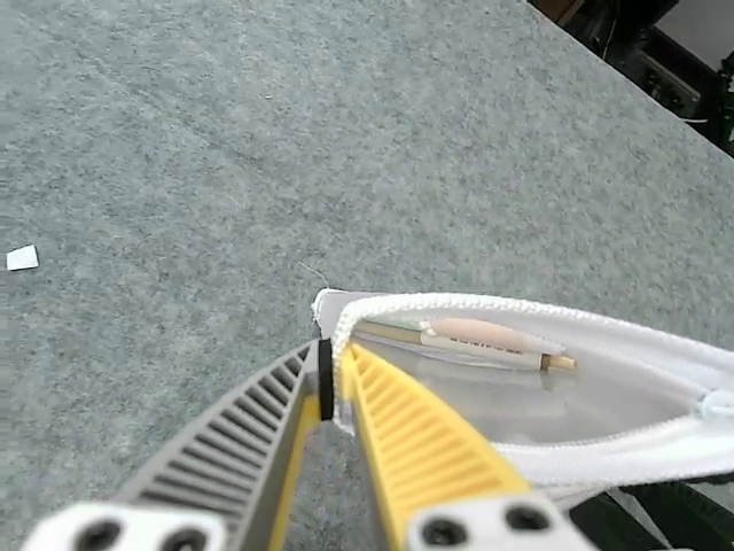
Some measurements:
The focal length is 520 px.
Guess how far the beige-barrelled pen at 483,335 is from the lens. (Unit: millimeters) Looks like 175 mm.
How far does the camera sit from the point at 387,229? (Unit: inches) Somewhere near 13.6 in.
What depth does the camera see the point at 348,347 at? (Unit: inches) Depth: 5.5 in.
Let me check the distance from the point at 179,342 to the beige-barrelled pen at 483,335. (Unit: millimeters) They're about 183 mm apart.
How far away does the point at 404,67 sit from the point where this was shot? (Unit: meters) Maybe 0.386 m.
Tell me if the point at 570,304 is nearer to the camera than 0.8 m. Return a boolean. True
